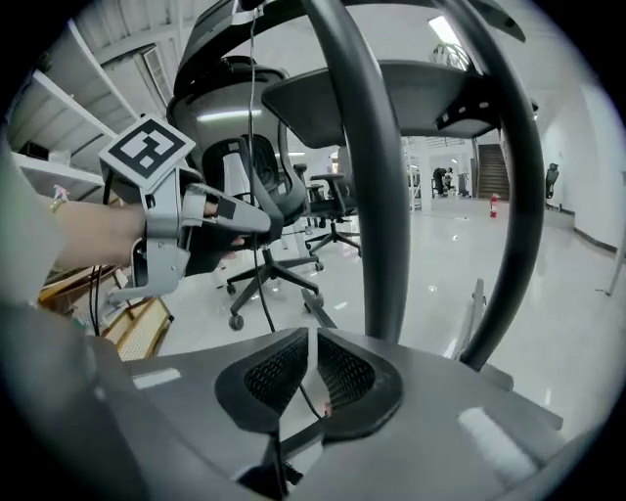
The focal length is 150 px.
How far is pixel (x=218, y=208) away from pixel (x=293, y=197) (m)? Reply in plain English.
Somewhere around 0.436 meters.

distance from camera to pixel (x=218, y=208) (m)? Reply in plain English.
Roughly 0.134 meters.

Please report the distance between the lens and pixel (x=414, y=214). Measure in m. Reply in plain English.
Its depth is about 2.714 meters.

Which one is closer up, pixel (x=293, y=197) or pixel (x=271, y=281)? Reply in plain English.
Pixel (x=293, y=197) is closest.

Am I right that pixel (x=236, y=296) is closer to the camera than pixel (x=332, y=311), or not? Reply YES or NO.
NO

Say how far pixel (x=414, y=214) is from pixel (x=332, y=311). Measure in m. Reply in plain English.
roughly 3.128 meters

